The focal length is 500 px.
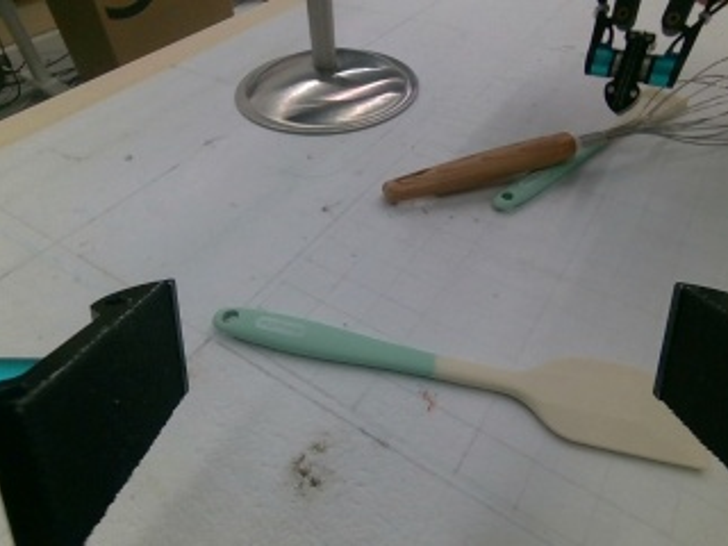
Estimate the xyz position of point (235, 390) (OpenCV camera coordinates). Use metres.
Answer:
(-0.055, 0.050, 0.213)

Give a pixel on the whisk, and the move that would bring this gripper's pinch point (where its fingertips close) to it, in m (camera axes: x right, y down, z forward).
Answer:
(485, 169), offset (0.061, -0.069, 0.178)

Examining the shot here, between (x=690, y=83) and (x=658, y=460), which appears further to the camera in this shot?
(x=690, y=83)

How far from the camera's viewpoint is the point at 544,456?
0.19m

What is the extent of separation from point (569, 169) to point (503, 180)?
0.04 m

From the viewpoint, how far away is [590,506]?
0.17 m

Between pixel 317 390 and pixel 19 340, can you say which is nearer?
pixel 317 390

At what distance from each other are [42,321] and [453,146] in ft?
0.87

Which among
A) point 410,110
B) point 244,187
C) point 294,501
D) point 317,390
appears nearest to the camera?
point 294,501

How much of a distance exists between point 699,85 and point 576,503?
0.37 metres

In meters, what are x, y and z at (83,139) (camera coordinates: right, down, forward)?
(-0.206, -0.098, 0.364)

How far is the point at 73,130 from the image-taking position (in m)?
0.37

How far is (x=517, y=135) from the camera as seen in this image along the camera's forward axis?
1.136 feet

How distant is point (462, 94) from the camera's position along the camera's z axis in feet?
1.28

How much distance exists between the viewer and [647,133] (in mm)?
344

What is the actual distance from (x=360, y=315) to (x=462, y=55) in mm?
310

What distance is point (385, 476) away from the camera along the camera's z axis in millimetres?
185

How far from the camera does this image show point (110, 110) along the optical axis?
1.290 ft
